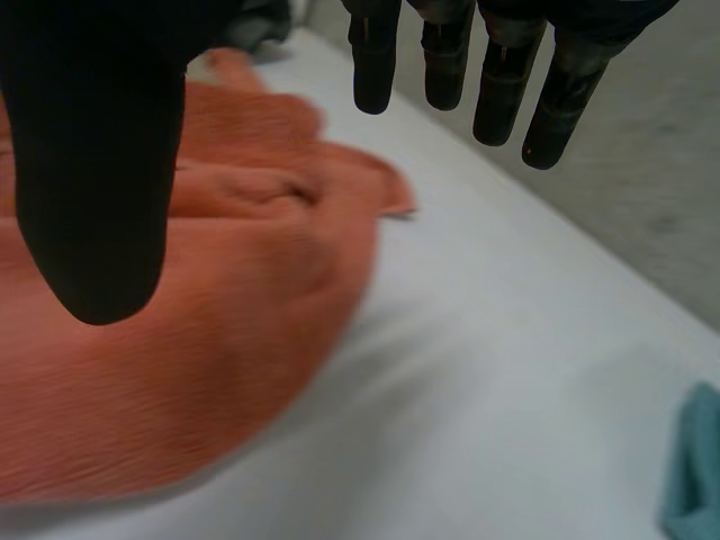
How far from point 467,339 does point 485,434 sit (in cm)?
7.8

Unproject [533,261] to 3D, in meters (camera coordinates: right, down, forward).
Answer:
(0.193, -0.005, 0.480)

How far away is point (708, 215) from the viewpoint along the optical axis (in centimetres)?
55.2

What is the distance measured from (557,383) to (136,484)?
28.1 centimetres

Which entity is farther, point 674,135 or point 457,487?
point 674,135

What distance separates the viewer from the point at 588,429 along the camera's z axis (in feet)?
0.98

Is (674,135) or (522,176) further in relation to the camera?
(522,176)

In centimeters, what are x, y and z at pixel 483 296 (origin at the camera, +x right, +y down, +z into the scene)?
(10.8, 2.6, 37.6)

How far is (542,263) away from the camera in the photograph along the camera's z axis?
1.593 feet

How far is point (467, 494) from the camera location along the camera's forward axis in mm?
221

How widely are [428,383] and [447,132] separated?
58.8 cm

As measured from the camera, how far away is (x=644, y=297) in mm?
548

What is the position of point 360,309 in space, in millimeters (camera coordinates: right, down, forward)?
(3, 29, 295)

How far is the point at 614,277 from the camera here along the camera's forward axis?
55.9 centimetres

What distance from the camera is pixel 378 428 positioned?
0.23 m

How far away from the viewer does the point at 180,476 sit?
6.82 inches

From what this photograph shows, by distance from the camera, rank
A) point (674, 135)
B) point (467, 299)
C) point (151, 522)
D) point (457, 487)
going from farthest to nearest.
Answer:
point (674, 135) > point (467, 299) > point (457, 487) > point (151, 522)

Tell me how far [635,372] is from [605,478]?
0.498 feet

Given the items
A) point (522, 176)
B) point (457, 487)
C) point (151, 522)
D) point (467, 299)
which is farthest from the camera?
point (522, 176)

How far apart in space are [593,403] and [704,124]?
0.43 metres

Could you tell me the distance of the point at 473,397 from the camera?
10.88 inches

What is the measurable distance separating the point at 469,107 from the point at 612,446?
0.59 m

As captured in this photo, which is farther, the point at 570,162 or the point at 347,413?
the point at 570,162
